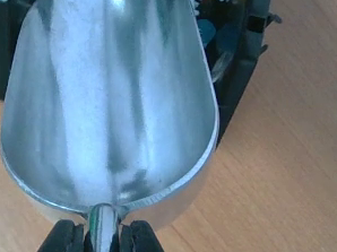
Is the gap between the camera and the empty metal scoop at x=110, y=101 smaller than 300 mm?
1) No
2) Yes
2
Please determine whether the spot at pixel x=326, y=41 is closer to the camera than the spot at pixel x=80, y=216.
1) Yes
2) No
2
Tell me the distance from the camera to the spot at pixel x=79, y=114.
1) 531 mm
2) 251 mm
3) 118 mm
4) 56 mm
3
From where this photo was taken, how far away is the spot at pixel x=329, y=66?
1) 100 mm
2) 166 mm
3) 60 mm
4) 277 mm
4
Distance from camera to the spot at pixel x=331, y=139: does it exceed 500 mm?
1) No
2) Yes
1
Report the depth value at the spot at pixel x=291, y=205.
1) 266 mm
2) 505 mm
1
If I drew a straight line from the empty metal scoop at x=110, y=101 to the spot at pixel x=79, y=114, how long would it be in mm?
9 mm
